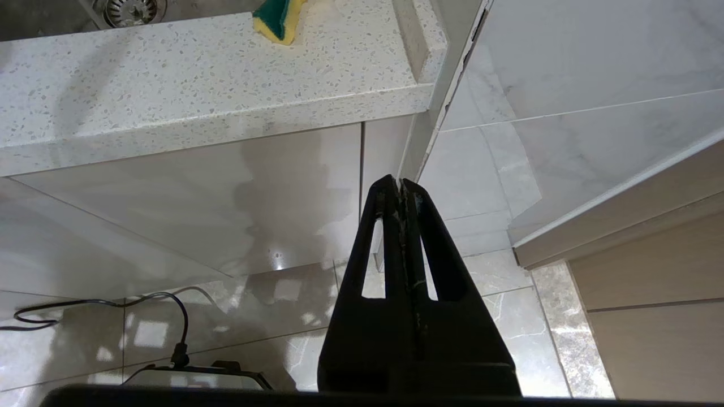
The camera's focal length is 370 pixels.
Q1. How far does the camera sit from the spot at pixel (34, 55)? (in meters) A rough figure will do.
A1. I'd estimate 0.28 m.

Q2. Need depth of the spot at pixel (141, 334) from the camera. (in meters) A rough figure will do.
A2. Estimated at 0.99 m.

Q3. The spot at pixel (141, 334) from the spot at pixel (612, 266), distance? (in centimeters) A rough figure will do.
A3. It's about 120 cm.

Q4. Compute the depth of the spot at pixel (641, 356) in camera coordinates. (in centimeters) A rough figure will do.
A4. It's about 79 cm away.

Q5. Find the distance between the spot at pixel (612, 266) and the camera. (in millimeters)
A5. The camera is 798 mm from the spot at pixel (612, 266).

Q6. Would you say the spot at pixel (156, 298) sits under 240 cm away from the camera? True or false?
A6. True.

